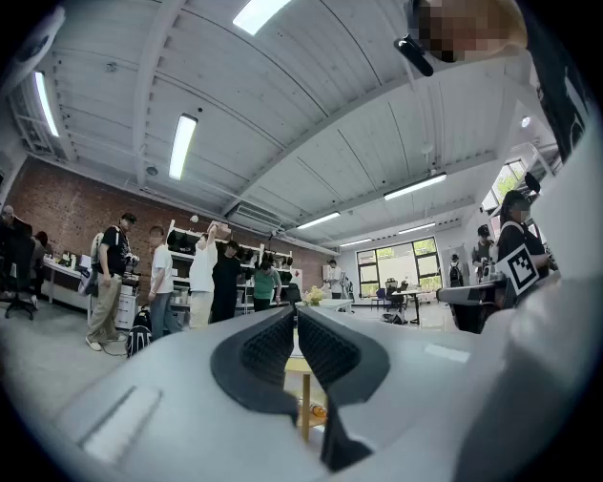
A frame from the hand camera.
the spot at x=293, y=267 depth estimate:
5.18 m
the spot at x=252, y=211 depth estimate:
3.28 m
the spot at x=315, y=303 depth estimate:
0.91 m
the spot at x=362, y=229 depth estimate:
5.09 m
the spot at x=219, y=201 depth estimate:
3.20 m
